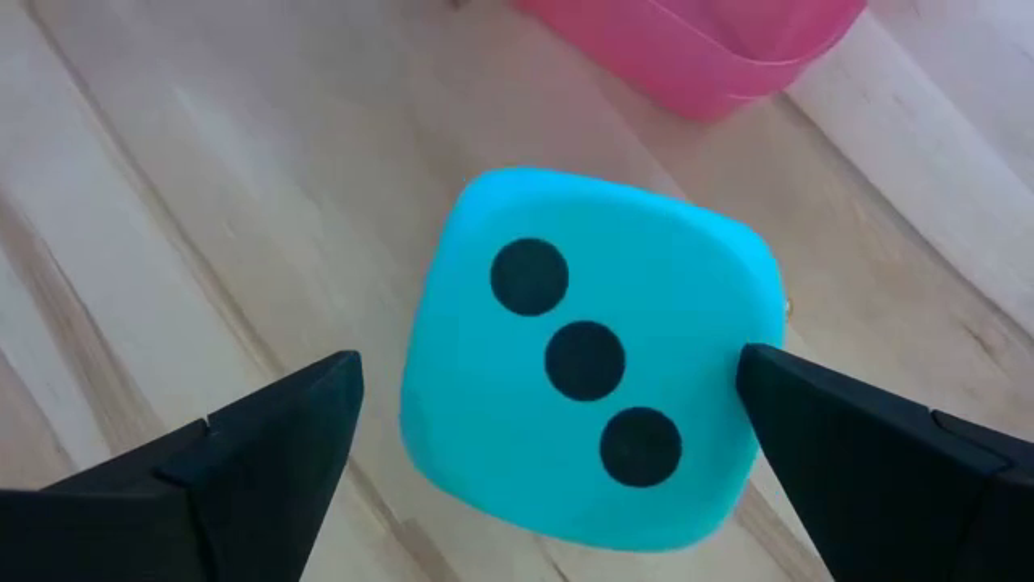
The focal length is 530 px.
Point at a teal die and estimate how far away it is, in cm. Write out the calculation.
Location: (605, 290)
Edges: (551, 536), (631, 188)
Size in the image = sqrt((631 - 551)^2 + (536 - 188)^2) = 357 px
True size: about 7.9 cm
Depth = focal length * true size / size in the image = 530 * 7.9 / 357 = 11.7 cm
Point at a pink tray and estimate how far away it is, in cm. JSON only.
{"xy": [708, 54], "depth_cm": 12.7}
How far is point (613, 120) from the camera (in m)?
0.193
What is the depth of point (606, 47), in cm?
18.1
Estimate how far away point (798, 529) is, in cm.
18.2
